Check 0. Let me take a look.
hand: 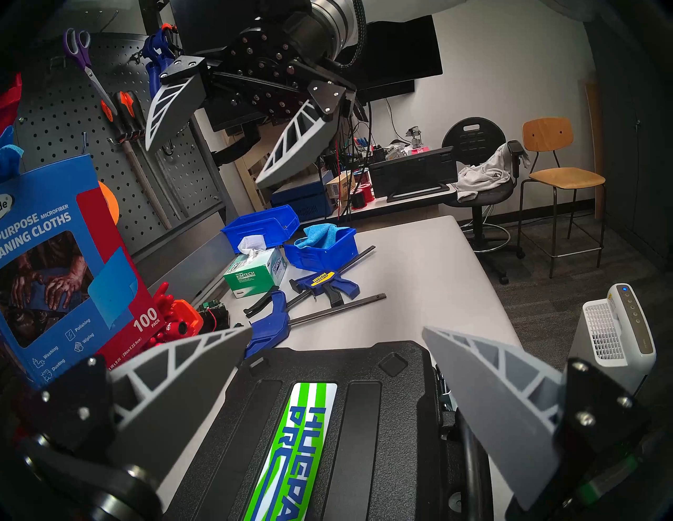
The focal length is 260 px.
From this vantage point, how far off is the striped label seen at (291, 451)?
About 18 cm from the camera.
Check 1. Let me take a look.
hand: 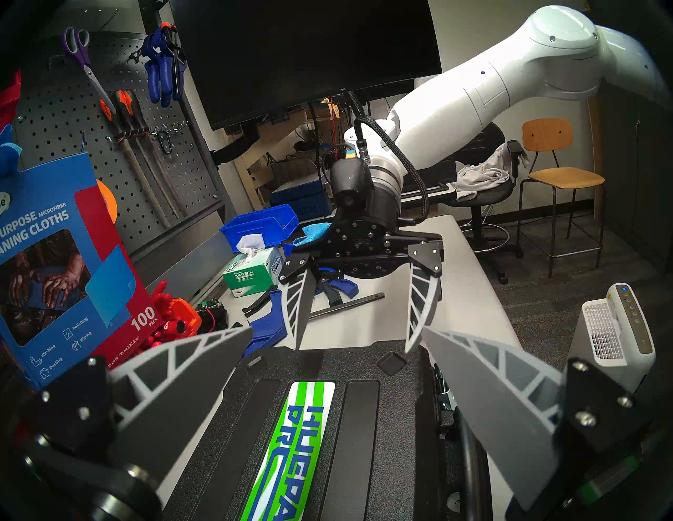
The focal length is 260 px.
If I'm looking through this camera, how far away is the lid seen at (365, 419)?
Around 18 cm.
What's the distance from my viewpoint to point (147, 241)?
Somewhere near 50 cm.
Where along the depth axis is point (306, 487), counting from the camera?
Somewhere near 15 cm.
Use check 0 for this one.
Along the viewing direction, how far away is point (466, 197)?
154 cm or so.
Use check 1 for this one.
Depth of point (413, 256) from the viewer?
I'd say 20 cm.
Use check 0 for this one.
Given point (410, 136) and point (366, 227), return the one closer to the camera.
Point (366, 227), it seems.
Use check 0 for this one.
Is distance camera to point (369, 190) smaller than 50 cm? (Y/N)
N
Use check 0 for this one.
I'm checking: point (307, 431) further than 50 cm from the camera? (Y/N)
N
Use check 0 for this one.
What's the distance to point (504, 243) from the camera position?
176 cm, roughly.
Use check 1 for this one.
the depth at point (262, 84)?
Looks like 50 cm.
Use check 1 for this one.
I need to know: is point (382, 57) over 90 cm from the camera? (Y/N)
N
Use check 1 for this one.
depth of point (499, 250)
196 cm or so.
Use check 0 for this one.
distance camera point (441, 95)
Estimated at 197 cm.
